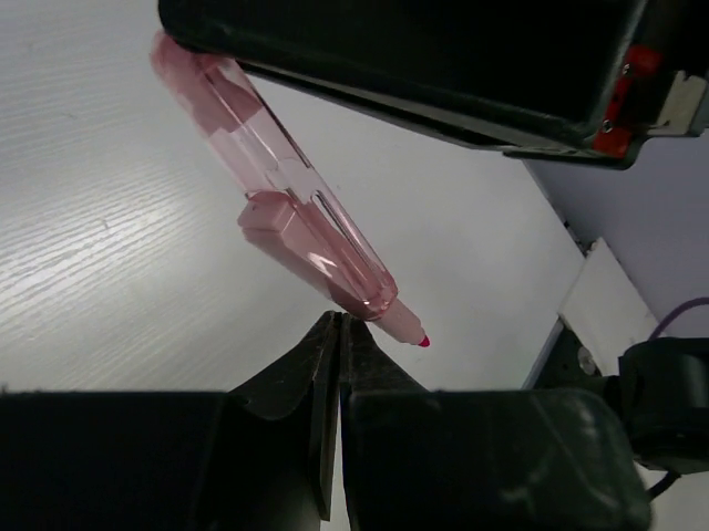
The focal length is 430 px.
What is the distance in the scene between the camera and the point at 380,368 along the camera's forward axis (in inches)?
3.62

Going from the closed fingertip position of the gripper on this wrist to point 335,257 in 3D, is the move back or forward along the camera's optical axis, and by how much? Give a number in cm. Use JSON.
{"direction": "back", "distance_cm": 3.5}

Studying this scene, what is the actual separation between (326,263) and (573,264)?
0.488 meters

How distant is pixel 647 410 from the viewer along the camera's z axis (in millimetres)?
296

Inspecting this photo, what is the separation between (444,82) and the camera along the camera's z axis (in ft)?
0.257

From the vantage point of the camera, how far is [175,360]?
230mm

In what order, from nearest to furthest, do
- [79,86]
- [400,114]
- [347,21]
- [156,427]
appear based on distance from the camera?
1. [156,427]
2. [347,21]
3. [400,114]
4. [79,86]

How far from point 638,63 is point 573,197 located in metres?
0.567

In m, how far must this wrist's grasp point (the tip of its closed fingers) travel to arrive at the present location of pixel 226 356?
0.123

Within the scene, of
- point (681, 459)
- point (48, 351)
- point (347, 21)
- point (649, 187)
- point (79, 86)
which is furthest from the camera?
point (649, 187)

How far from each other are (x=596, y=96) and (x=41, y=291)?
0.774 feet

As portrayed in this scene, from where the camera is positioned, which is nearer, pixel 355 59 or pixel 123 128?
pixel 355 59

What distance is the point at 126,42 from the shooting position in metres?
0.272

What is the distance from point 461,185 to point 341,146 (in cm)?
14.4

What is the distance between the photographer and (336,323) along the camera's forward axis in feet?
0.420

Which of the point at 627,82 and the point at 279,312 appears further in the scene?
the point at 279,312

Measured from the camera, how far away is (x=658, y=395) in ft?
0.972

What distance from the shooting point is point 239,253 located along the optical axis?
27.2 cm

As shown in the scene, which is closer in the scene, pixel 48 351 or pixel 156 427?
pixel 156 427

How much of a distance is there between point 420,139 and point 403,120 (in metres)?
0.323

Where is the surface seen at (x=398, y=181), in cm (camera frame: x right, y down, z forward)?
(3.6, -7.9, 38.2)

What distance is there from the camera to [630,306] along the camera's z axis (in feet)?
1.866

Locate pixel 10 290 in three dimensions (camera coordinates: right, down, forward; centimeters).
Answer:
(-16.0, 0.9, 19.8)

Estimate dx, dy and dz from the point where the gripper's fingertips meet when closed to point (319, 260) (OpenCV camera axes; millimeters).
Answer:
(-4, -19, -37)

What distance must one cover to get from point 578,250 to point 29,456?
59.4 centimetres

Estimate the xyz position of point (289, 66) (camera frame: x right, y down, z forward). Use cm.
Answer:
(-1.3, -3.8, 8.0)

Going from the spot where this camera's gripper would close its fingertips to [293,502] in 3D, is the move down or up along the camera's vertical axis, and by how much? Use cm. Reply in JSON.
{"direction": "down", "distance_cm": 1.7}
